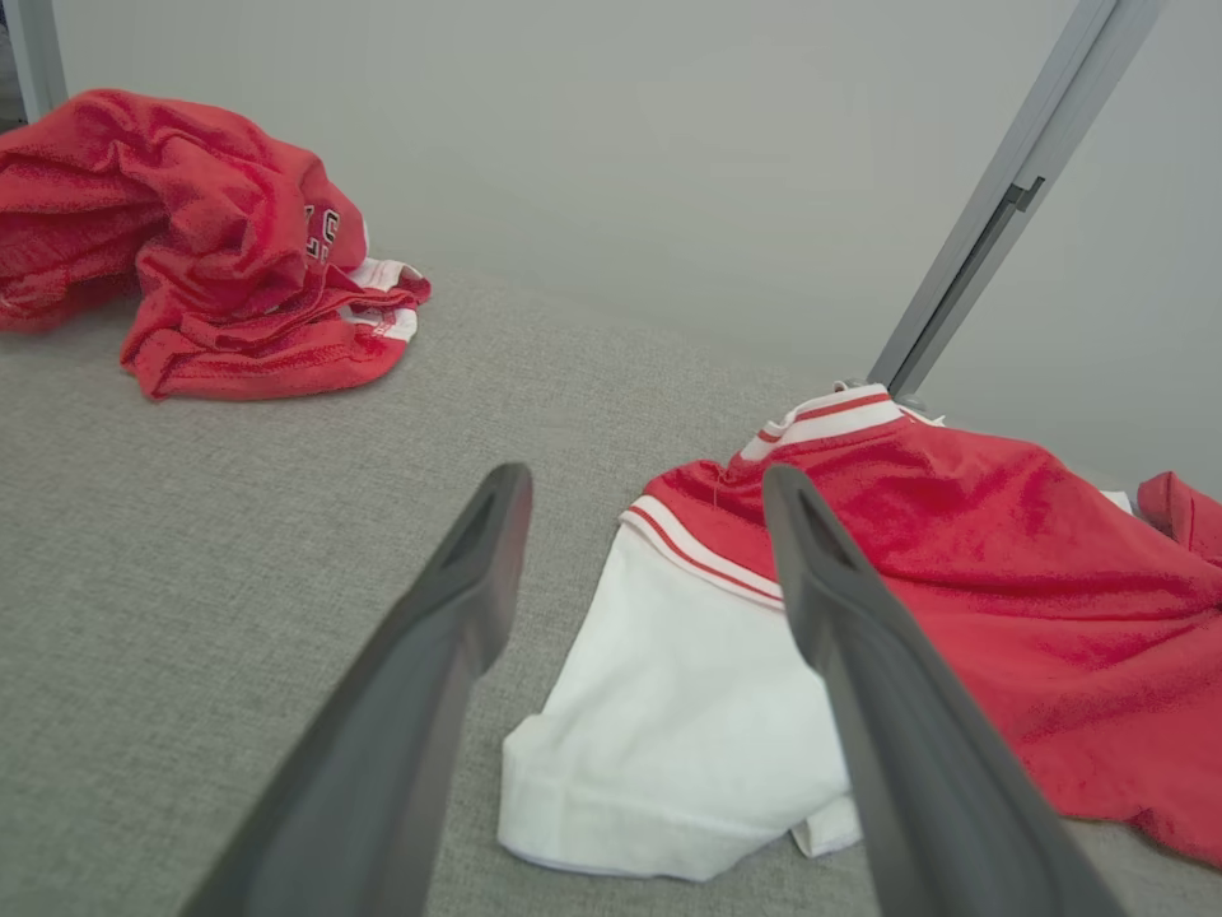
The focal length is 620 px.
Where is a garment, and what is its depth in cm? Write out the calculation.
Pixel: (140, 192)
Edge pixels: (121, 362), (225, 111)
Apparent size = sqrt((225 - 121)^2 + (362 - 111)^2) = 272 px
Real size: about 11.0 cm
Depth = focal length * real size / apparent size = 620 * 11.0 / 272 = 25.1 cm
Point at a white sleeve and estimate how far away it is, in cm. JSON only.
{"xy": [672, 762], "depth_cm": 16.8}
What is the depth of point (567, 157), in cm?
64.4
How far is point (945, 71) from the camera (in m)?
0.553
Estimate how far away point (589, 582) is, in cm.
22.8
